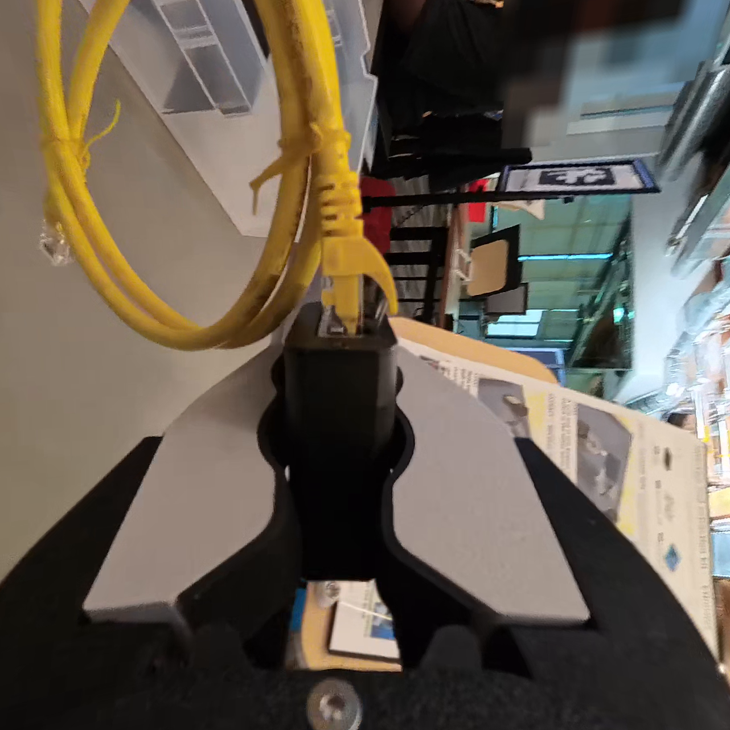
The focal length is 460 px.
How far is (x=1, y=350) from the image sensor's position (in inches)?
8.79

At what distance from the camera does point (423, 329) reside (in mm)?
480

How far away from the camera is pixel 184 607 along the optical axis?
0.059m

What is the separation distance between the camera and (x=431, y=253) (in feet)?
9.736

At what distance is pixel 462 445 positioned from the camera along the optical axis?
9.2 cm

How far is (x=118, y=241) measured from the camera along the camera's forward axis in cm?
29.6

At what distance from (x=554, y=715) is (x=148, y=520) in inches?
2.41

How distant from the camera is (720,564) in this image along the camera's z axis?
3.400 metres

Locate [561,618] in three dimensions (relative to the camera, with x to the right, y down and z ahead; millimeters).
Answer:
(26, 34, 62)

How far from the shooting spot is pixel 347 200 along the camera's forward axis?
3.51 inches

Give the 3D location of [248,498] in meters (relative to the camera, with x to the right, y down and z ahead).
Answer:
(-0.020, 0.023, 0.077)

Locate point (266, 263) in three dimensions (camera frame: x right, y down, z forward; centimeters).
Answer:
(-2.3, -2.3, 10.4)

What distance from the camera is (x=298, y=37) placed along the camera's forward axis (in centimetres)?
8.4
